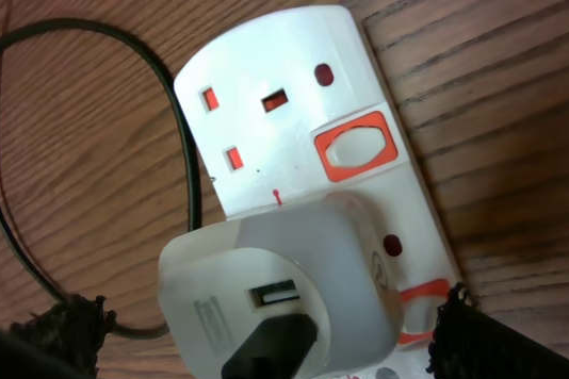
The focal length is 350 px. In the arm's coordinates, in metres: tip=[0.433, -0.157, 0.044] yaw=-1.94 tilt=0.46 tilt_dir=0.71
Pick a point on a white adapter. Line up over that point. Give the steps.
White adapter: pixel (255, 267)
Where the gripper would land: (271, 316)
Offset right in the image ≈ -0.001 m
Offset up in the image ≈ 0.018 m
Image right, in the arm's axes = (cos(yaw), sin(yaw)) = (cos(-1.94), sin(-1.94)) = (-0.361, -0.933)
Image up, in the arm's axes = (-sin(yaw), cos(yaw)) = (0.933, -0.361)
Move = offset right * image right + offset up * image up = -0.001 * (-0.361, -0.933) + 0.018 * (0.933, -0.361) = (0.017, -0.006) m
Target = tip + move = (0.433, -0.157) + (0.017, -0.006) = (0.450, -0.163) m
Length of the move = sqrt(0.017^2 + (-0.006)^2) = 0.018 m
Lined up already (within 0.02 m)? 0.018 < 0.02, so yes
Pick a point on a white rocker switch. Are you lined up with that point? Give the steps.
White rocker switch: pixel (357, 146)
Where the gripper would land: (271, 316)
Offset right in the image ≈ 0.016 m
Offset up in the image ≈ 0.045 m
Image right, in the arm's axes = (cos(yaw), sin(yaw)) = (cos(-1.94), sin(-1.94)) = (-0.361, -0.933)
Image up, in the arm's axes = (-sin(yaw), cos(yaw)) = (0.933, -0.361)
Move = offset right * image right + offset up * image up = 0.016 * (-0.361, -0.933) + 0.045 * (0.933, -0.361) = (0.036, -0.031) m
Target = tip + move = (0.433, -0.157) + (0.036, -0.031) = (0.469, -0.188) m
Length of the move = sqrt(0.036^2 + (-0.031)^2) = 0.048 m
Lined up (within 0.02 m)? 0.048 >= 0.02, so no
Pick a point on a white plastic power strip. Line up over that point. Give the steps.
White plastic power strip: pixel (286, 118)
Where the gripper would land: (271, 316)
Offset right in the image ≈ -0.007 m (measured parallel to the ground, though from here the point appears right of the landing spot)
Offset up in the image ≈ 0.053 m
Image right, in the arm's axes = (cos(yaw), sin(yaw)) = (cos(-1.94), sin(-1.94)) = (-0.361, -0.933)
Image up, in the arm's axes = (-sin(yaw), cos(yaw)) = (0.933, -0.361)
Move = offset right * image right + offset up * image up = -0.007 * (-0.361, -0.933) + 0.053 * (0.933, -0.361) = (0.052, -0.013) m
Target = tip + move = (0.433, -0.157) + (0.052, -0.013) = (0.485, -0.170) m
Length of the move = sqrt(0.052^2 + (-0.013)^2) = 0.054 m
Lined up already (within 0.02 m)? 0.054 >= 0.02, so no
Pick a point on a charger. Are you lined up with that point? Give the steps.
Charger: pixel (350, 266)
Where the gripper would land: (271, 316)
Offset right in the image ≈ 0.021 m
Offset up in the image ≈ 0.021 m
Image right, in the arm's axes = (cos(yaw), sin(yaw)) = (cos(-1.94), sin(-1.94)) = (-0.361, -0.933)
Image up, in the arm's axes = (-sin(yaw), cos(yaw)) = (0.933, -0.361)
Move = offset right * image right + offset up * image up = 0.021 * (-0.361, -0.933) + 0.021 * (0.933, -0.361) = (0.012, -0.027) m
Target = tip + move = (0.433, -0.157) + (0.012, -0.027) = (0.445, -0.184) m
Length of the move = sqrt(0.012^2 + (-0.027)^2) = 0.030 m
Lined up (within 0.02 m)? 0.030 >= 0.02, so no
